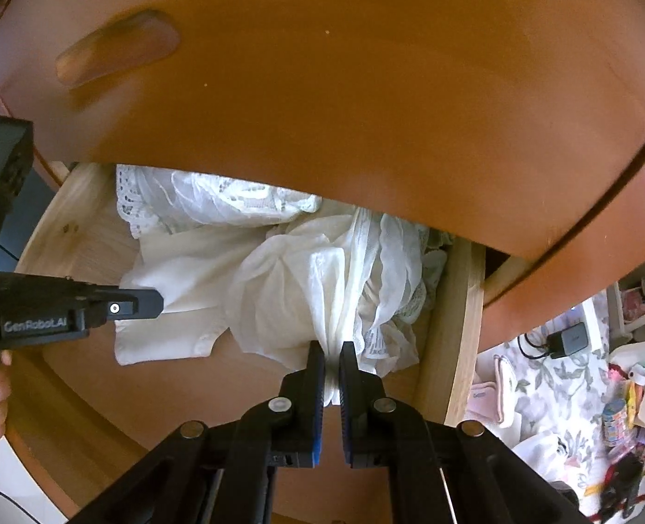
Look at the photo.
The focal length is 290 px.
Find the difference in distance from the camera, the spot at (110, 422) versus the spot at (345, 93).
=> 3.3 inches
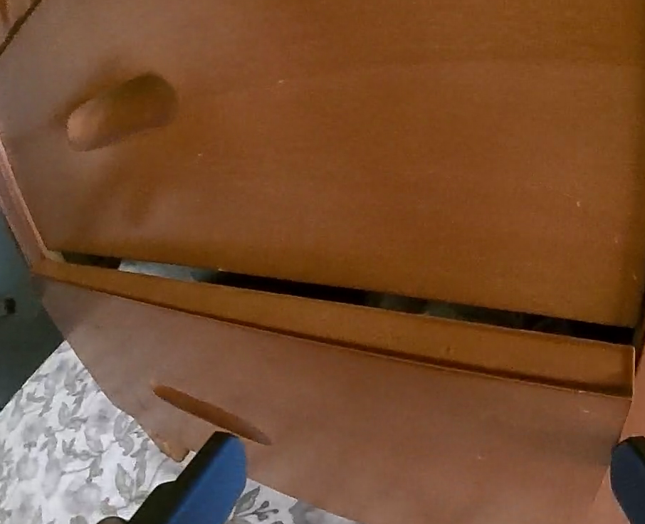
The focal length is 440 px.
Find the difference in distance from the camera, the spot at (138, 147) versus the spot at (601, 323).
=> 2.6 inches
